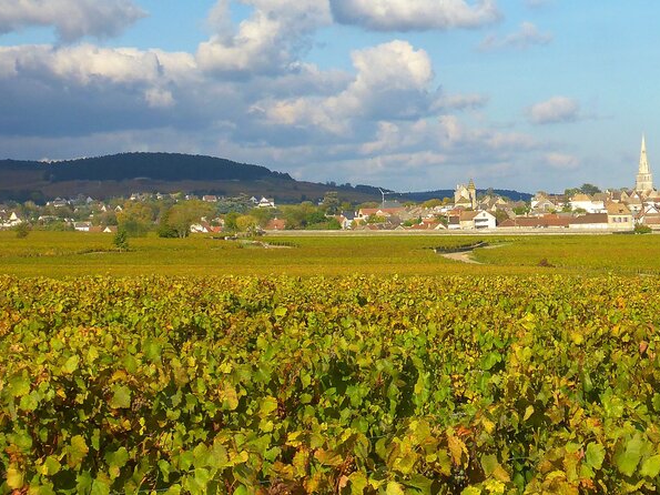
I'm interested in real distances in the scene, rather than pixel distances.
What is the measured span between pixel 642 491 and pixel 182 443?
3.83 meters

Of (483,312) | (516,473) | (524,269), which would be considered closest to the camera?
(516,473)

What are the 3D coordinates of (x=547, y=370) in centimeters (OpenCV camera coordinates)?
(270, 152, 1155)

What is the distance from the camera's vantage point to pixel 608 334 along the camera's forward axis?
618 inches

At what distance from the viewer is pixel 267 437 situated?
22.6 ft

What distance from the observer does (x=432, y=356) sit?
14.4 metres

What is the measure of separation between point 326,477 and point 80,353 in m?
4.97

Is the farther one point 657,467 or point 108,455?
point 108,455

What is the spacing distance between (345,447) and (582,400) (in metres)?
5.13

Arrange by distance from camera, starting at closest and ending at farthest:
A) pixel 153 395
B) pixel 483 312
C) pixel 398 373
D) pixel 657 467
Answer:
pixel 657 467 < pixel 153 395 < pixel 398 373 < pixel 483 312

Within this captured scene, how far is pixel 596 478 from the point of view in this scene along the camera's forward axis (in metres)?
6.01

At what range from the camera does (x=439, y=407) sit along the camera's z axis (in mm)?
11609

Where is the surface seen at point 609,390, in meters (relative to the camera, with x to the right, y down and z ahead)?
(3.19, 1.63, 10.59)

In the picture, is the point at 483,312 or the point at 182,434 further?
the point at 483,312

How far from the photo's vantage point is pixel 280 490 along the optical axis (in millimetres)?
5600

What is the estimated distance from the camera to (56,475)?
6954 mm

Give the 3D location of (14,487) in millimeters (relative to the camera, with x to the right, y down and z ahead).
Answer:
(-2092, 1595, 6192)

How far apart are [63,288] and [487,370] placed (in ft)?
58.3

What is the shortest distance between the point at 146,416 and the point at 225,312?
12100 millimetres

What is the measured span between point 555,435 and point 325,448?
1997 millimetres

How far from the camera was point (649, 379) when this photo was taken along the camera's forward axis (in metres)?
10.9

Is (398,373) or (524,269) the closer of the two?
(398,373)

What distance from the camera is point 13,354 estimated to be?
9.88 meters
